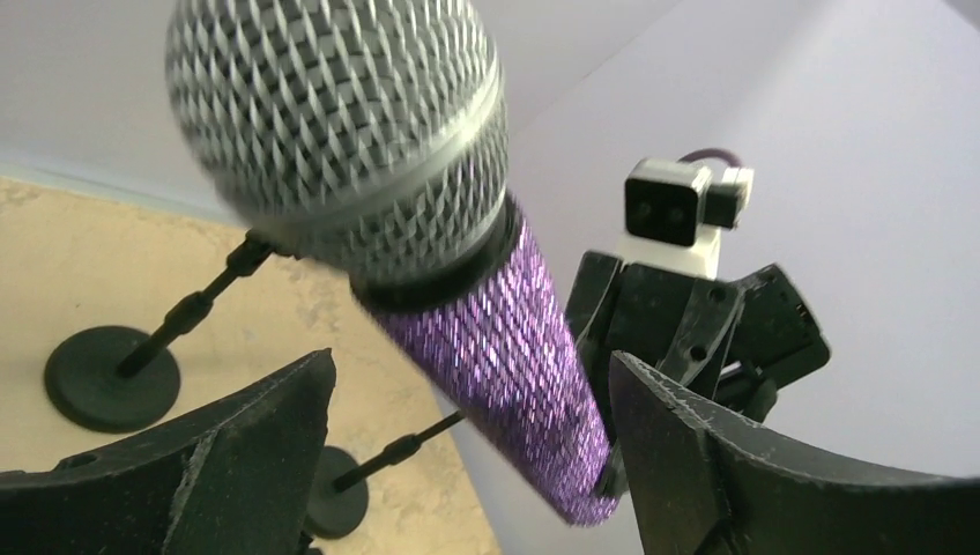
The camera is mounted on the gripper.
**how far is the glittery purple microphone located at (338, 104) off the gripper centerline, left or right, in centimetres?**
1.2 left

